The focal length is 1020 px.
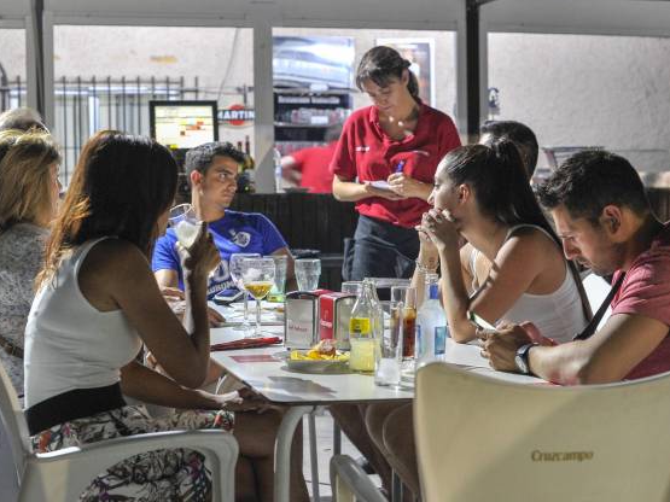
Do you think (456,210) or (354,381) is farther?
(456,210)

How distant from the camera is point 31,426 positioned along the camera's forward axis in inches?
85.7

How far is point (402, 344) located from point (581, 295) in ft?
2.51

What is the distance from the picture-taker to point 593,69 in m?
9.75

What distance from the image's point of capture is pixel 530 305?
8.94 feet

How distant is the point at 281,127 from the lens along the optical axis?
7.51m

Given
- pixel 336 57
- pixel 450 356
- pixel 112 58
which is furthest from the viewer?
pixel 112 58

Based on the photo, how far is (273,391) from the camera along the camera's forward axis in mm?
2079

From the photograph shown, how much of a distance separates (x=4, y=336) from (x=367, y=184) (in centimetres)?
205

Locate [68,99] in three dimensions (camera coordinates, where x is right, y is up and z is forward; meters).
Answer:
(-2.69, 1.53, 10.25)

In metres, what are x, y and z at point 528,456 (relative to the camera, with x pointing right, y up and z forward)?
(0.28, -0.30, 1.50)

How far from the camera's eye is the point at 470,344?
8.78ft

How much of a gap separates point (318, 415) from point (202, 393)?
115 inches

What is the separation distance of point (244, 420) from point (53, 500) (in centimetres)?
62

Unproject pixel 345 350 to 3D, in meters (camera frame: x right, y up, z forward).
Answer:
(0.03, -0.24, 2.51)

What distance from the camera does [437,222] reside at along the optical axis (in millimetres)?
2832

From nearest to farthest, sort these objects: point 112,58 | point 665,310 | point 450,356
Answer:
point 665,310 → point 450,356 → point 112,58

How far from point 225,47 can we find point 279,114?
186 centimetres

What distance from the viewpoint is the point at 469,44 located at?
24.4 feet

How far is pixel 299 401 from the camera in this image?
1.97 m

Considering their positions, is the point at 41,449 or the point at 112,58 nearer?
the point at 41,449

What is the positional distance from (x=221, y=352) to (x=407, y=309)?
1.80 feet
